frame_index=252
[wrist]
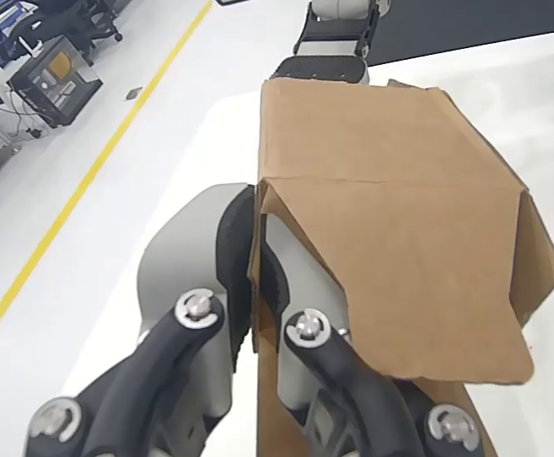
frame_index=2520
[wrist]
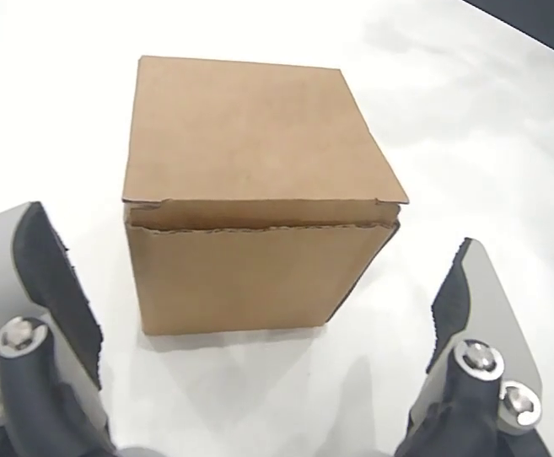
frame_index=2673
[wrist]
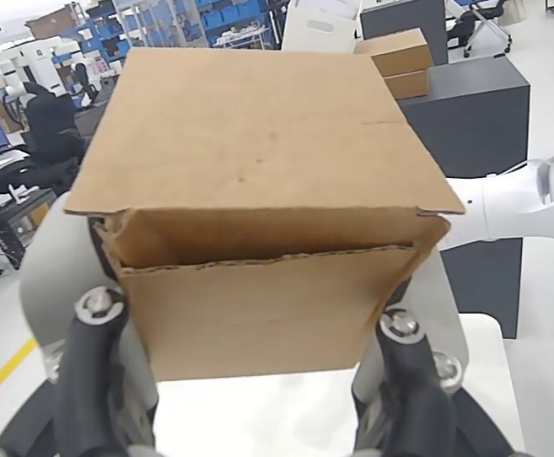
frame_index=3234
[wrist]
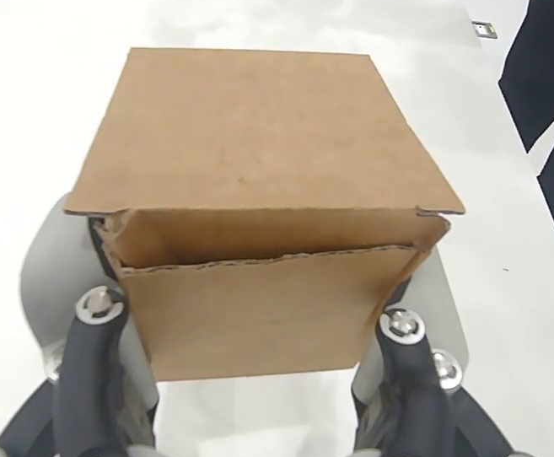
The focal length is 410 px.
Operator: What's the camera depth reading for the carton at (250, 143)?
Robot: ~0.10m.
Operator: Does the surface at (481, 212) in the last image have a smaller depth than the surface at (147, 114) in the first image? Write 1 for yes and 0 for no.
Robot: 1
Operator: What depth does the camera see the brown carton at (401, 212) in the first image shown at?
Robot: ~0.11m.
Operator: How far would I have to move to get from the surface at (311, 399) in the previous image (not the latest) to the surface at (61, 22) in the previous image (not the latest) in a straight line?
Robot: ~7.82m.
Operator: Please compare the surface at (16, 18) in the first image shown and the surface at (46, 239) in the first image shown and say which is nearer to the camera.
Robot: The surface at (46, 239) in the first image shown.
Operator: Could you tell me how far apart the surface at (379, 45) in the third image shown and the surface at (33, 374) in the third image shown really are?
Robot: ~2.05m.
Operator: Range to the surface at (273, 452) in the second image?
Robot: ~0.16m.
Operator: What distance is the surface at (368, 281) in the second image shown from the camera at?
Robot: ~0.22m.
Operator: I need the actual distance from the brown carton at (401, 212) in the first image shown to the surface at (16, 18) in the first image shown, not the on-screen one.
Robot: ~4.65m.
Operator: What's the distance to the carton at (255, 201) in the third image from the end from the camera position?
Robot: ~0.11m.
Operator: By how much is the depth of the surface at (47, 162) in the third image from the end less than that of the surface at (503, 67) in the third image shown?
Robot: 0.93m.
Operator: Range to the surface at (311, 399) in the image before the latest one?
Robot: ~0.66m.
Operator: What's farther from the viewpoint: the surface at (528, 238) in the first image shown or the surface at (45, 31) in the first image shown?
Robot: The surface at (45, 31) in the first image shown.
